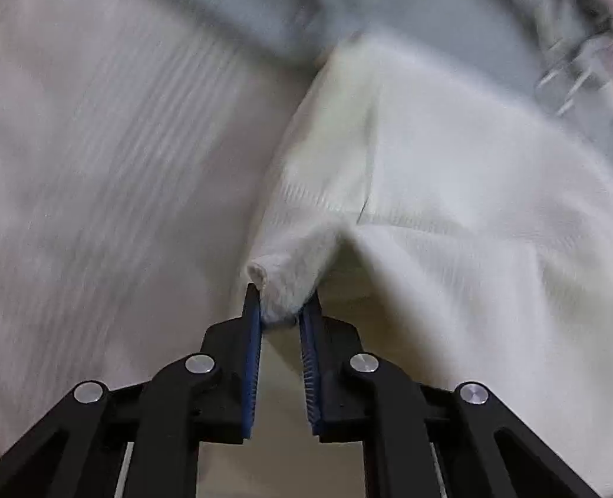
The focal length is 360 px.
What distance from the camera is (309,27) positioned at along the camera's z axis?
9.12 inches

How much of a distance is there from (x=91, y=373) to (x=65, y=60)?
21.3cm

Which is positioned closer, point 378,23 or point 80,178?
point 80,178

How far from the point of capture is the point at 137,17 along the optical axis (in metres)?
0.20

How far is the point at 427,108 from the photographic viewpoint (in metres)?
0.19

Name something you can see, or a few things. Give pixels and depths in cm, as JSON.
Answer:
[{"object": "cream garment", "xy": [485, 237], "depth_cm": 18.3}, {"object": "sheet", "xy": [43, 118], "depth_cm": 18.4}]

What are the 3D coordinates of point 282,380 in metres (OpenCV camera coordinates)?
(-0.011, 0.066, 0.172)

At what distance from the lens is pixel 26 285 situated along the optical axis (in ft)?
0.59

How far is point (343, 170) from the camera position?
160 millimetres

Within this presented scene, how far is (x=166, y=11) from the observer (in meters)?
0.21

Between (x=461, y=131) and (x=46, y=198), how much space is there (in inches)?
10.18

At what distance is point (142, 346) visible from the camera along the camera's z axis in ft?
0.65

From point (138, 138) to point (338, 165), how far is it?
0.13 metres

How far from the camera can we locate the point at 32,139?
7.14 inches

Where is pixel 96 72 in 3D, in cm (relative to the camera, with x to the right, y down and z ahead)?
(-14.2, -11.7, 19.5)

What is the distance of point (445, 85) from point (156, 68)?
19.0cm

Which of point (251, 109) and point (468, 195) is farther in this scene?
point (251, 109)
